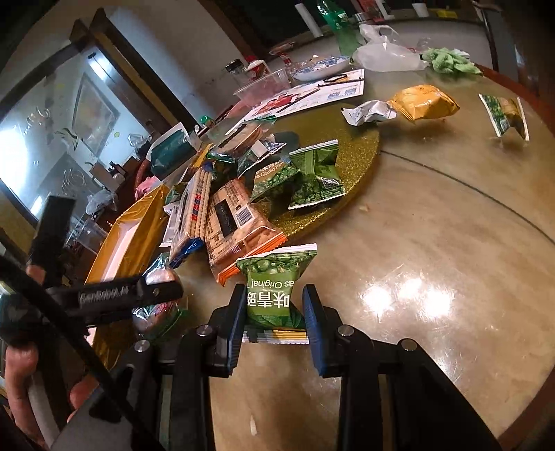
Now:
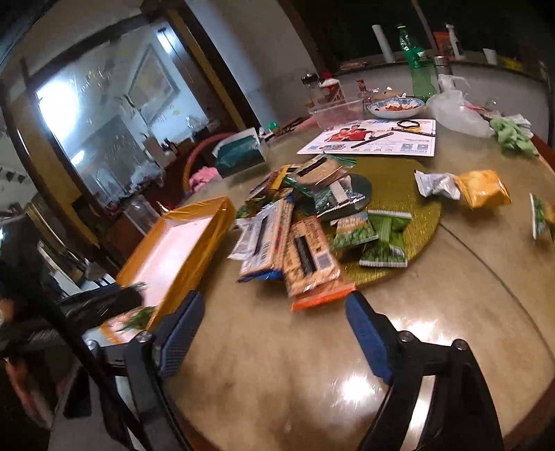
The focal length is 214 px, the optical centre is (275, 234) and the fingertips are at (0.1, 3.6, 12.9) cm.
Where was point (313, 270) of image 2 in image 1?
[233, 229]
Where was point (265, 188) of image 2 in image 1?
[188, 168]
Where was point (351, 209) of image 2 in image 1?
[273, 159]
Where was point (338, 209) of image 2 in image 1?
[258, 164]
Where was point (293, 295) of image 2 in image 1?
[214, 262]
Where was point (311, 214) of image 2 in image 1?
[232, 178]
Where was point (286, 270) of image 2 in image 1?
[207, 239]
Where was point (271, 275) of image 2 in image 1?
[192, 248]
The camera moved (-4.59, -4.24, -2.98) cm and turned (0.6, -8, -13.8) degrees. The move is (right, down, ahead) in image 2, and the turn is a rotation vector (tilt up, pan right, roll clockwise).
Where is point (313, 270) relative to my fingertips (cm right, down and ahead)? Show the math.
Same point in image 1: (233, 229)
Lens distortion: small
Without the rotation = (233, 229) rotated by (-0.6, 8, 13.8) degrees = (265, 225)
Parallax in x = 265 - 313 = -48 px
Pixels from centre = 265 - 275 = -10 px
Depth = (focal length * move right - pixels from centre * move ahead) / parallax = (214 * (-4.59) - (-10) * (-2.98)) / (-48) = (-982.26 - 29.8) / (-48) = -1012.06 / (-48) = 21.1 cm
Right of the camera = (x - centre x) * depth / focal length = (313 - 275) * 21.1 / 214 = 3.7 cm
Down from the camera = (y - centre y) * depth / focal length = (270 - 234) * 21.1 / 214 = 3.5 cm
From the fingertips = (right, down, depth) - fingertips = (3.7, 3.5, 21.1) - (0.1, 3.6, 12.9) = (3.6, -0.1, 8.2) cm
Would closing now pinch that exact spot? no
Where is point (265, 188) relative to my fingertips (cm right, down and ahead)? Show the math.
Same point in image 1: (188, 168)
Lens distortion: too large to triangulate
Depth ≈ 33.9 cm
Right of the camera ≈ -1.6 cm
Down from the camera ≈ -7.5 cm
From the fingertips = (right, down, depth) - fingertips = (-1.6, -7.5, 33.9) - (0.1, 3.6, 12.9) = (-1.7, -11.1, 21.0) cm
Would closing now pinch that exact spot? no
